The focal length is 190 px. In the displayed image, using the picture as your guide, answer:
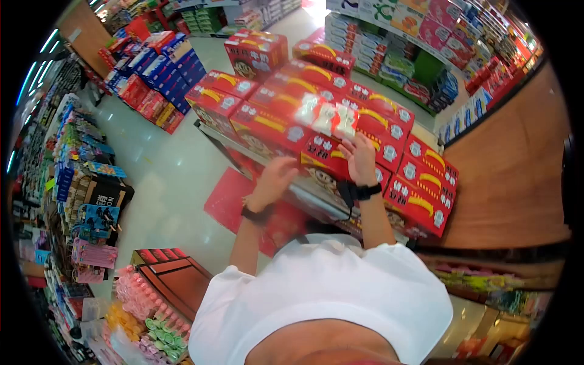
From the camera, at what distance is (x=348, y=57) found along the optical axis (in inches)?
25.27

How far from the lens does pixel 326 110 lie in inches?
21.04

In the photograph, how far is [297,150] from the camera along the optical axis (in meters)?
0.552

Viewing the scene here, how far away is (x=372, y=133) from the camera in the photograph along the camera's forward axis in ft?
1.810

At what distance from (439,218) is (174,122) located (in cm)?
234.5

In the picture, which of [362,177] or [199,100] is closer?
[362,177]

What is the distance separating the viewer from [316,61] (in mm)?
669

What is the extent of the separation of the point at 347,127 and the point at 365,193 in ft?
0.712

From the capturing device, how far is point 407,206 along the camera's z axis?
19.33 inches

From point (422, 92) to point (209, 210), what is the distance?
8.319ft

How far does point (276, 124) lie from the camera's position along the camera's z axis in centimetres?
56.9

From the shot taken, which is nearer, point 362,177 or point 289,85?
point 362,177

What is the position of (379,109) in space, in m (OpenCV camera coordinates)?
(0.306, -0.258, 0.572)

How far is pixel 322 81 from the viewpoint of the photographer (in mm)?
610

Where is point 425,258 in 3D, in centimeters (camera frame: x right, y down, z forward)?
(65.3, 37.2, 68.4)

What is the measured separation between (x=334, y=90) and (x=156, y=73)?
1622 millimetres

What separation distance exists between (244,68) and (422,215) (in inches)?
38.14

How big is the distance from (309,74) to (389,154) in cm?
40.9

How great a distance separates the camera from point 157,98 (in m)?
1.335

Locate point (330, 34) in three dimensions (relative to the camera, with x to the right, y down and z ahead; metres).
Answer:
(0.417, -1.623, 1.545)
